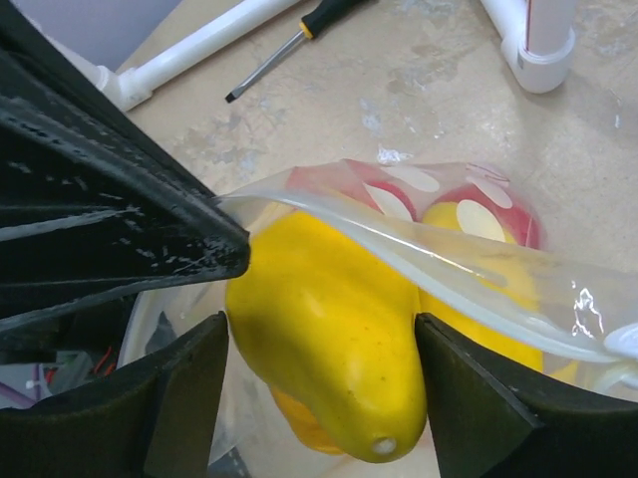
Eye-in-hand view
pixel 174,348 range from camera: 10.4cm.
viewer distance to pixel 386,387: 11.1cm.
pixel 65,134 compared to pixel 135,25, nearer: Pixel 65,134.
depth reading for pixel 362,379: 11.2cm.
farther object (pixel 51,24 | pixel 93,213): Pixel 51,24.
